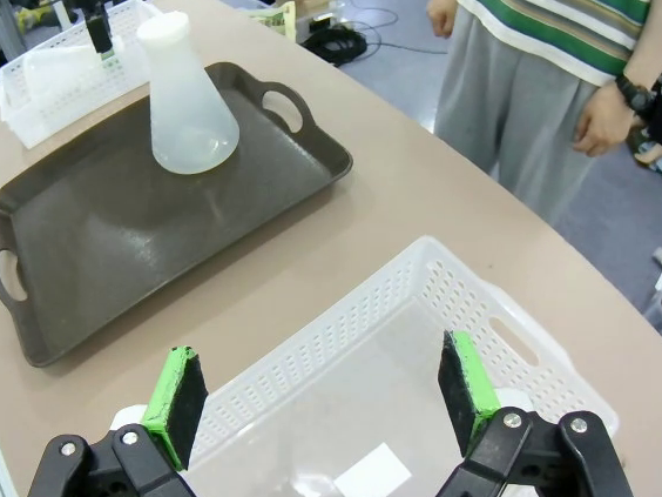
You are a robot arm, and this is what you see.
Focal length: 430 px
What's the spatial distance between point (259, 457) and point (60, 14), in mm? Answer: About 2316 mm.
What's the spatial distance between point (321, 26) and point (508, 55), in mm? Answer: About 1784 mm.
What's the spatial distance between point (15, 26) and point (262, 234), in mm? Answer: About 2922 mm.
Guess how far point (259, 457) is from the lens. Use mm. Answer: 302 mm, roughly.
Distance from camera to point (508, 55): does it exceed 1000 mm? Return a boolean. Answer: false
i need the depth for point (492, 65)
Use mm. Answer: About 692 mm.
